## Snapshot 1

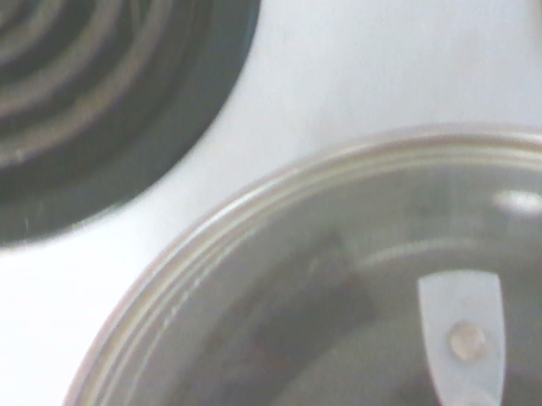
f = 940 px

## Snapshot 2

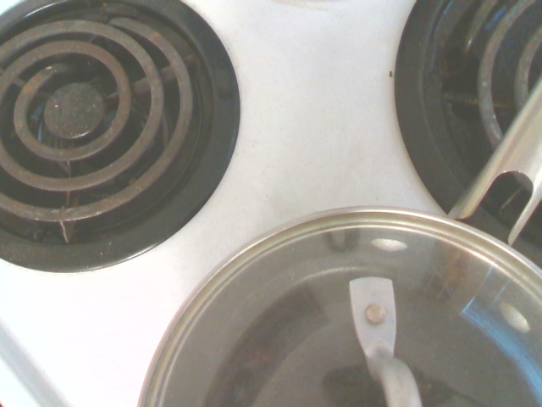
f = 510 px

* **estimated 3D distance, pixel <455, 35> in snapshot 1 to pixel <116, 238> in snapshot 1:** 13 centimeters
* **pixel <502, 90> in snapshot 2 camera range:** 29 centimeters
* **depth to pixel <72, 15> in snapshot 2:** 32 centimeters
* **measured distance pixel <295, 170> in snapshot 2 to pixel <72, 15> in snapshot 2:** 17 centimeters
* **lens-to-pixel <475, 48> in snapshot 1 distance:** 30 centimeters
